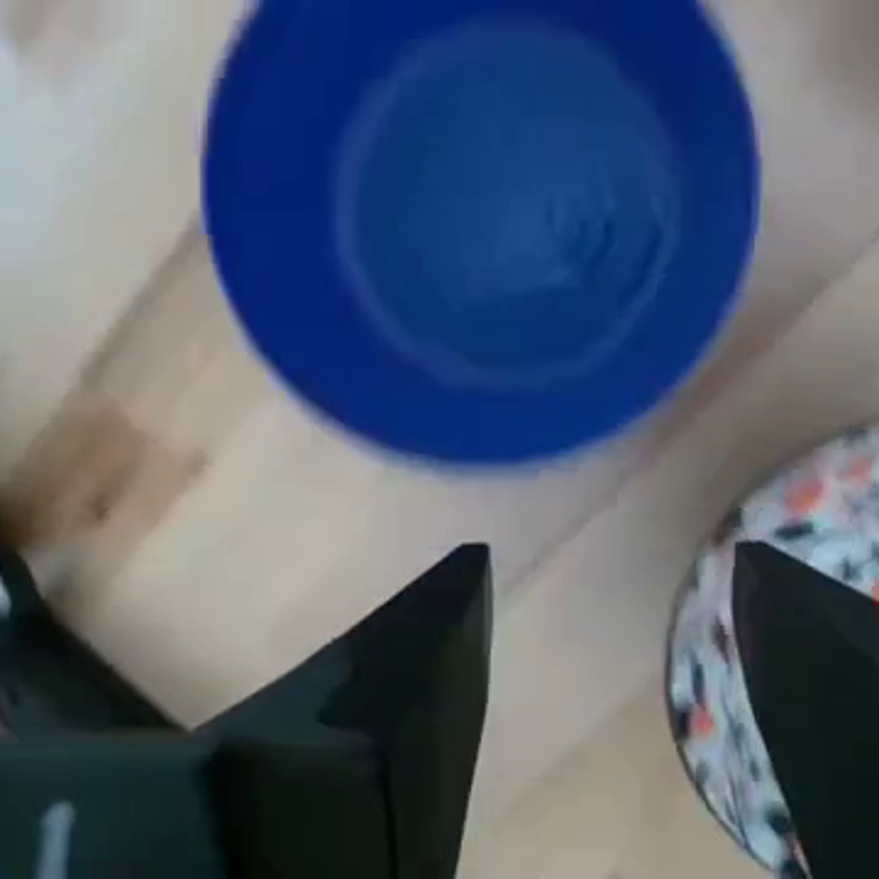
Is the blue bowl at (482,157) left or right of the fingertips from this viewpoint? left
Picture the gripper moving 0.3 m forward the way it points: would its fingertips end up past the blue bowl at (482,157)? Yes or no? Yes
